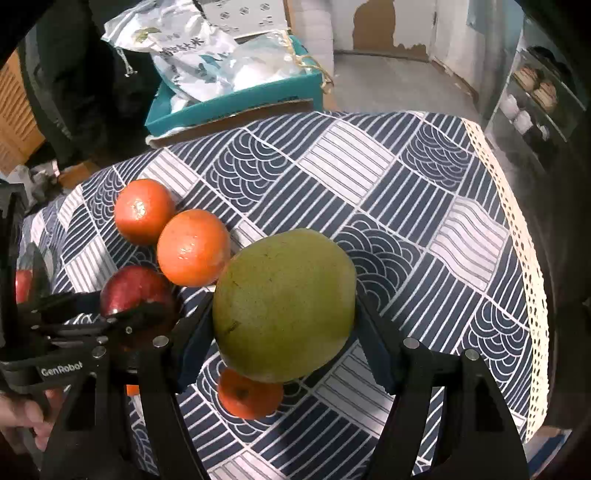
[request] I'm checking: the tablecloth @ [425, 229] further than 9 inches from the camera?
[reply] No
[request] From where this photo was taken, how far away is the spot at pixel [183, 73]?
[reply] 0.348 meters
